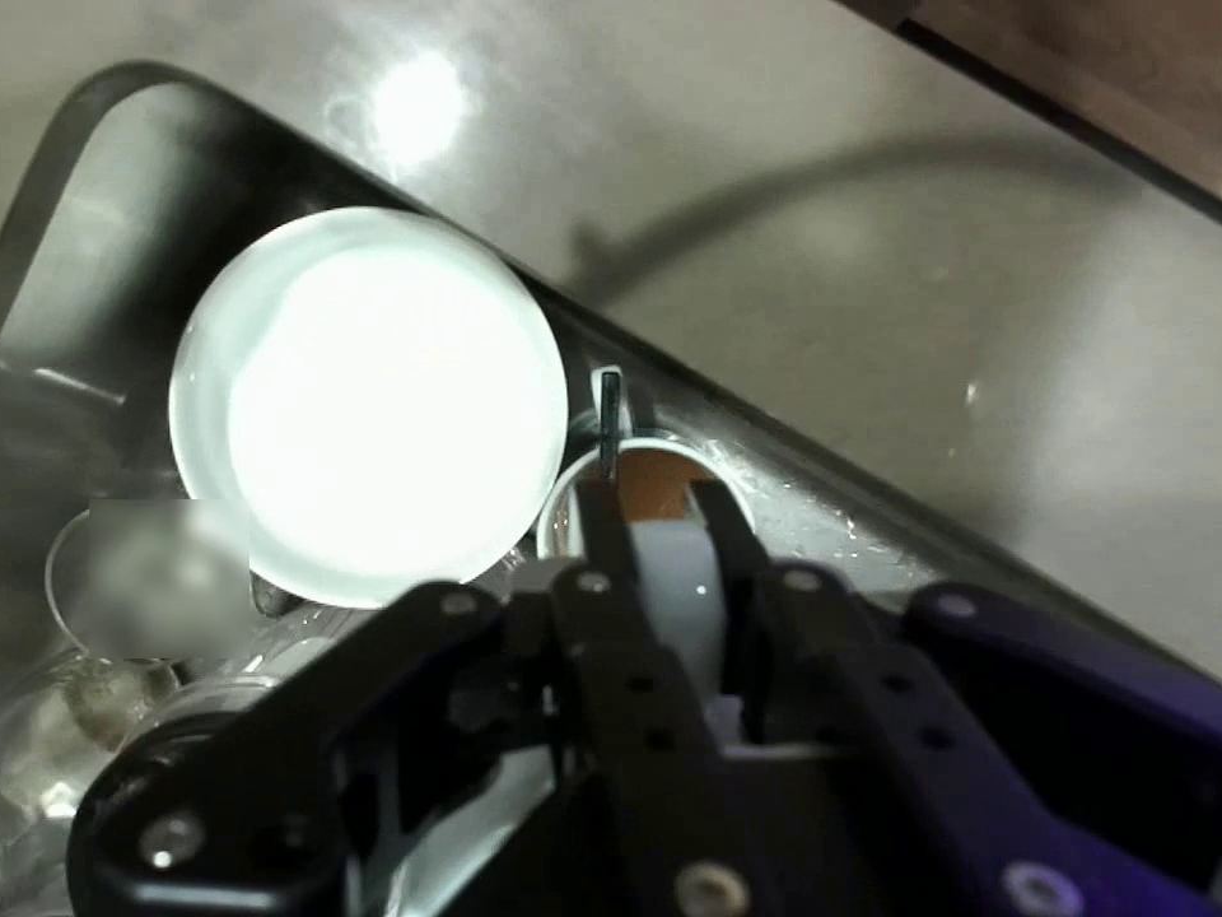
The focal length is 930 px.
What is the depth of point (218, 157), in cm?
34.9
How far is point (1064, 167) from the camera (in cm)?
22.9
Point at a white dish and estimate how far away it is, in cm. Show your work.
Location: (369, 380)
Edge pixels: (243, 254), (496, 557)
Apparent size = √((496 − 243)² + (557 − 254)²) = 395 px
True size ≈ 15.9 cm
Depth = focal length × true size ÷ apparent size = 930 × 15.9 ÷ 395 = 37.4 cm
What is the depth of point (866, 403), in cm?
24.4
